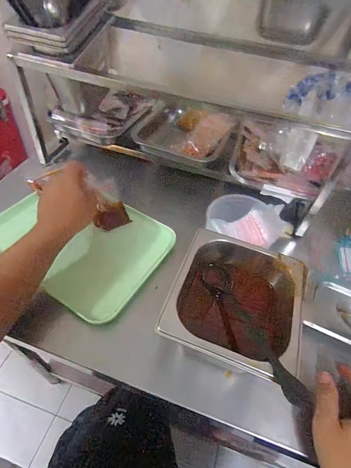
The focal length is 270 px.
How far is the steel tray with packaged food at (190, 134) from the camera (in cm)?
62.6
